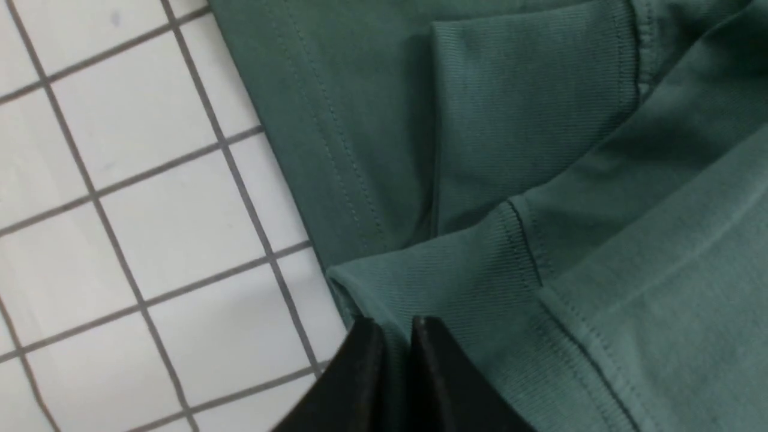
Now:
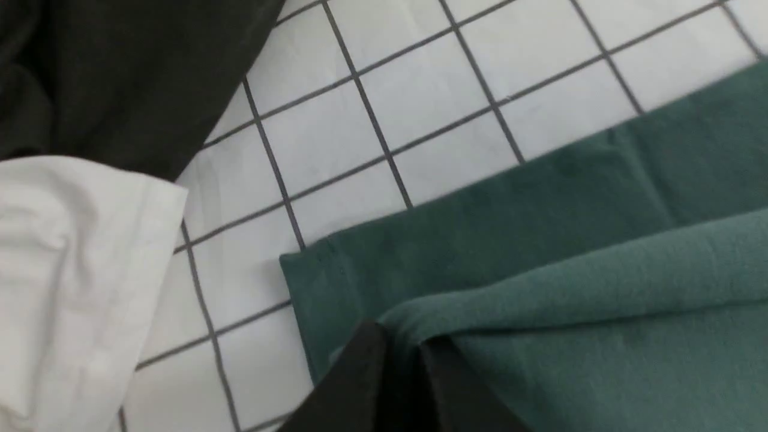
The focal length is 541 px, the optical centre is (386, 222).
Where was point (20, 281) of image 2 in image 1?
out of view
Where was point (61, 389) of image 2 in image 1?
out of view
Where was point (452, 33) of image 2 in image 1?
out of view
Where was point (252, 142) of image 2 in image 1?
out of view
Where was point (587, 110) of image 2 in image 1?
out of view
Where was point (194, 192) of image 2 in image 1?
out of view
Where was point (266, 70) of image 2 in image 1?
out of view
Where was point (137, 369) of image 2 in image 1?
out of view
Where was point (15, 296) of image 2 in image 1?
out of view
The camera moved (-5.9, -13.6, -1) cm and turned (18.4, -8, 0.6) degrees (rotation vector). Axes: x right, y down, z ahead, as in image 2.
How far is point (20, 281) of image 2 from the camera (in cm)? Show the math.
Match in image 1: out of view, so can't triangulate
Depth by eye ≈ 20.8 cm
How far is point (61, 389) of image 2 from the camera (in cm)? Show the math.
Match in image 1: out of view, so can't triangulate
Depth by eye ≈ 21.4 cm
